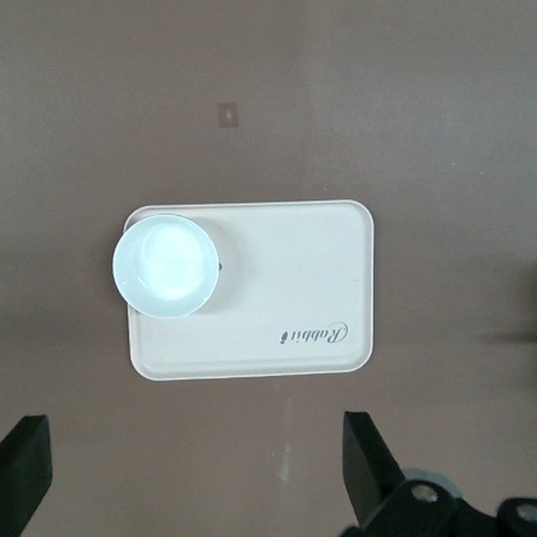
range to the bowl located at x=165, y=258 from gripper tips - 17.1 in
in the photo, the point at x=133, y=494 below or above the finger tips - below
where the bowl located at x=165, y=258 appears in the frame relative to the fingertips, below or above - above
